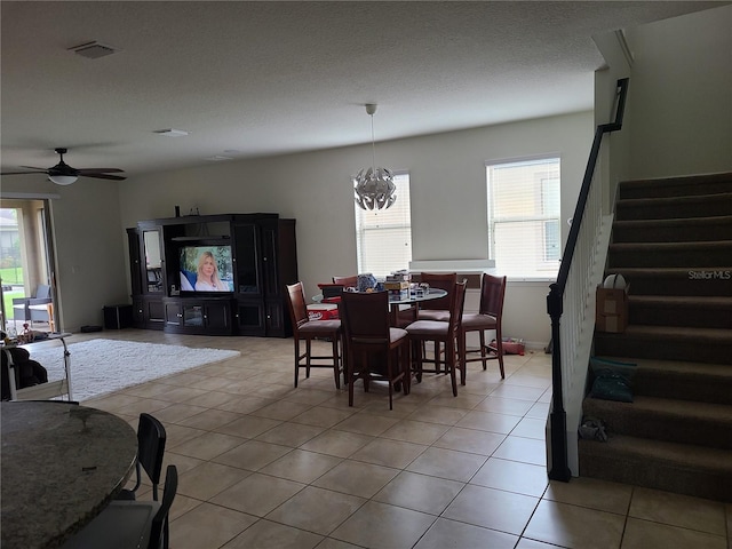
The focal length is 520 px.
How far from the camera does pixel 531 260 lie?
609 cm

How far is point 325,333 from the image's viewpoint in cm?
482

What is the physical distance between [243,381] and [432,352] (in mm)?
2209

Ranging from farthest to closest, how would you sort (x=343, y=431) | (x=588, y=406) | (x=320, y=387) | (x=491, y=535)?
(x=320, y=387)
(x=343, y=431)
(x=588, y=406)
(x=491, y=535)

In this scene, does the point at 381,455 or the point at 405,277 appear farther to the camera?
the point at 405,277

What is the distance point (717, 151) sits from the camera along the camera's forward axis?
4.91m

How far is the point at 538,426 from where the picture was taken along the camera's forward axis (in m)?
3.66

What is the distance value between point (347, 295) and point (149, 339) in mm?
4948

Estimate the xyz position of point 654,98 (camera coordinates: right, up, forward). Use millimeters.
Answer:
(2886, 1754, 5176)

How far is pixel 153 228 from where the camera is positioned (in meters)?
8.36

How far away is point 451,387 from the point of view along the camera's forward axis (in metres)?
4.69

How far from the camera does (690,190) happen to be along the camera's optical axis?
4289 mm

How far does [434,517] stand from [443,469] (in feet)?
1.73

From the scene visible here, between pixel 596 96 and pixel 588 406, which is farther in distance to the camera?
pixel 596 96

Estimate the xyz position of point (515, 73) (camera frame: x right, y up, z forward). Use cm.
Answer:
(119, 160, 412)

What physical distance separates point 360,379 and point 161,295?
497 centimetres

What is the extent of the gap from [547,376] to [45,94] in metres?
4.89

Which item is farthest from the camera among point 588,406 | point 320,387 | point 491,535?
point 320,387

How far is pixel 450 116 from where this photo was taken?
5.50 m

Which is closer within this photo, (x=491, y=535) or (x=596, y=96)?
(x=491, y=535)

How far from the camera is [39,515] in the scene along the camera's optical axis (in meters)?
0.99

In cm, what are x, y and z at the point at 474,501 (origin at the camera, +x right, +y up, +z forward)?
(56, -118, 268)

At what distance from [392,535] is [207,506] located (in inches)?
40.6
